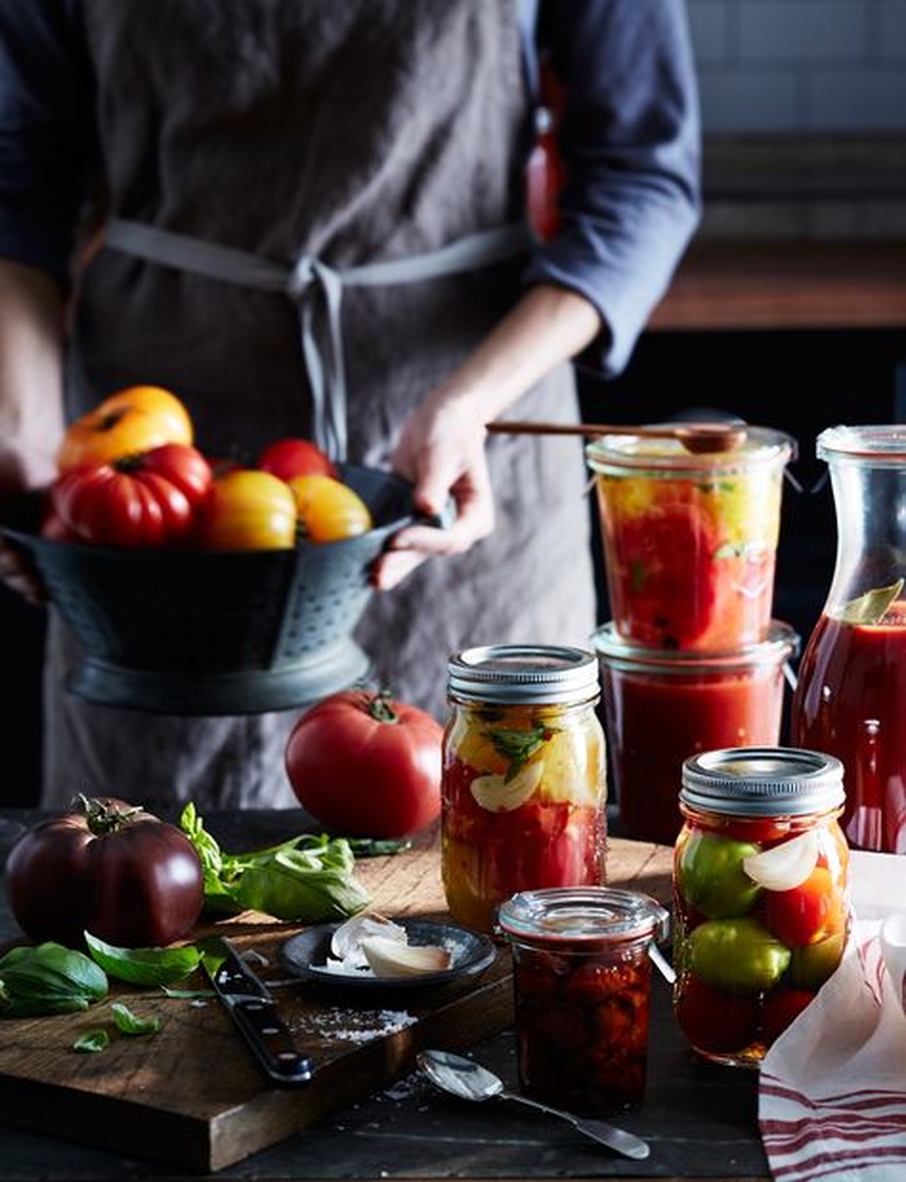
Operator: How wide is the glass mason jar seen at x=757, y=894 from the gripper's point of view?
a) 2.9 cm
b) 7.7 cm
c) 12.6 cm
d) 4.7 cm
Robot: b
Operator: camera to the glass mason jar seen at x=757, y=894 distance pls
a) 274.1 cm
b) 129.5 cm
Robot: b
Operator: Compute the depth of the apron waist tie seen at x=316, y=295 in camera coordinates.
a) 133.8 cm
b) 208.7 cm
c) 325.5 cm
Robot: b
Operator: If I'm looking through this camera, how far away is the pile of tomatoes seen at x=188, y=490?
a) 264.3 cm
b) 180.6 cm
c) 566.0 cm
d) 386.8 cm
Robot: b
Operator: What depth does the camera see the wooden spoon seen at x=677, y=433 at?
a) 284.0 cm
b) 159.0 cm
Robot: b
